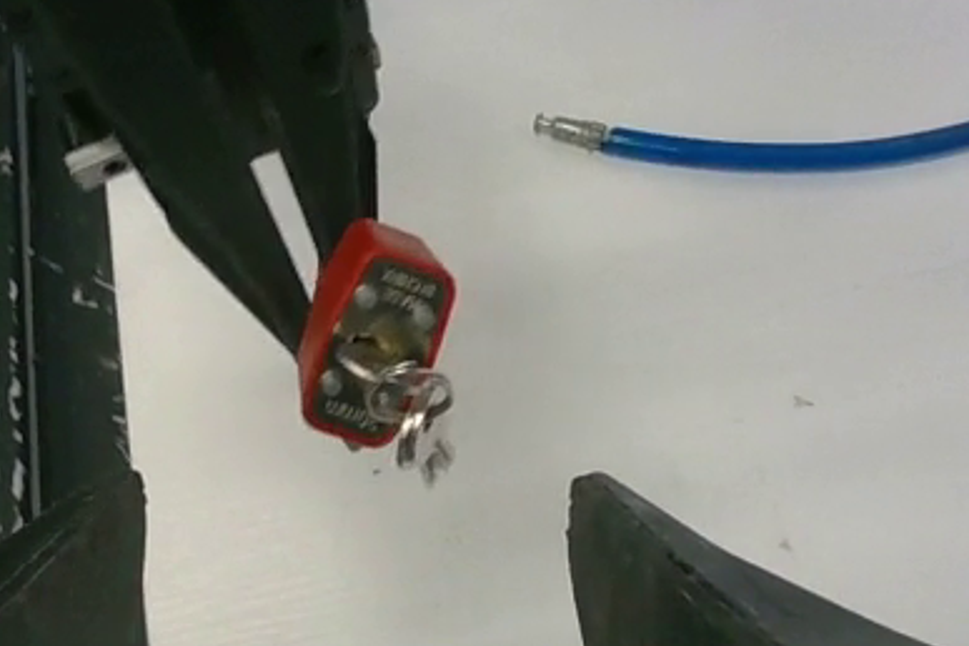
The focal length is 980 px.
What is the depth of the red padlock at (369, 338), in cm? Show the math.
Real span ≈ 3.6 cm
Edges: (337, 438), (405, 233)
Apparent span = sqrt((405 - 337)^2 + (438 - 233)^2) = 216 px
Distance from the camera = focal length * real span / apparent span = 980 * 3.6 / 216 = 16.3 cm
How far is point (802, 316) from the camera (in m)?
0.41
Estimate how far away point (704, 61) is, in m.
0.48
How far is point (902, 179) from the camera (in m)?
0.44
